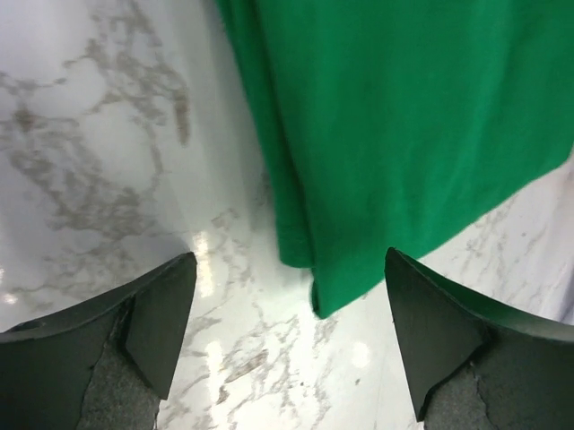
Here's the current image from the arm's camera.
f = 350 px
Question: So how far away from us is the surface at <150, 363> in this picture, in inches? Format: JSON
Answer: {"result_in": 4.0}

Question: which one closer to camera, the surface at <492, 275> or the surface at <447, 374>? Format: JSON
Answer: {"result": "surface at <447, 374>"}

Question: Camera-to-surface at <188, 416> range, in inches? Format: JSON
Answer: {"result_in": 7.2}

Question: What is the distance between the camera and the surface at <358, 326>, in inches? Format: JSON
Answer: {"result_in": 9.3}

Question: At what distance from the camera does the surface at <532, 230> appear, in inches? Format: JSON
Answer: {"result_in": 13.3}

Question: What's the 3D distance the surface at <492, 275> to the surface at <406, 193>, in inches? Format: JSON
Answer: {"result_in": 7.9}

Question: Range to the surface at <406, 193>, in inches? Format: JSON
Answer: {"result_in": 7.2}

